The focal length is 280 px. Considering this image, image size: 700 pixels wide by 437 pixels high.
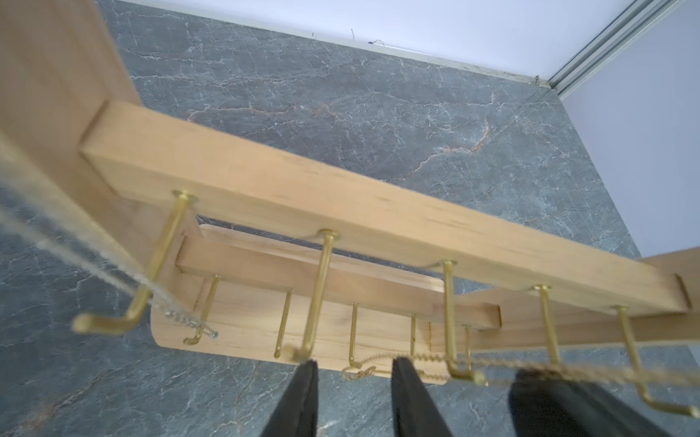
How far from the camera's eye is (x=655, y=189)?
445 millimetres

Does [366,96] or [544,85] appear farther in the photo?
[544,85]

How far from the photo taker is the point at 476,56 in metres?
0.494

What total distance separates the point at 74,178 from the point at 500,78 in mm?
584

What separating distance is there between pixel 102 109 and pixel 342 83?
325 millimetres

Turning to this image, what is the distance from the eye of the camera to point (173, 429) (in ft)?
0.605

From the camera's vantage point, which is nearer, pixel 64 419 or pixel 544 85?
pixel 64 419

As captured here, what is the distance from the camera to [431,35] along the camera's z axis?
17.65 inches

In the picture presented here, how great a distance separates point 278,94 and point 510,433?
0.399 meters

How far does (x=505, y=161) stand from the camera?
1.331 feet

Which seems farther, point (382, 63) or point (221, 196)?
point (382, 63)

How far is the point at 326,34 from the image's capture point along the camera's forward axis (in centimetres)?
41.6

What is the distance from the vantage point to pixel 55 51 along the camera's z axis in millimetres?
53

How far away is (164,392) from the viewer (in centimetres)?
19.0

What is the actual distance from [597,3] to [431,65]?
29.2cm

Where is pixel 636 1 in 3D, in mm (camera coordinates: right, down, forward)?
(470, -335, 452)

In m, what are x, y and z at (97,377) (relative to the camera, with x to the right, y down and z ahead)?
(-0.167, 0.099, 0.182)
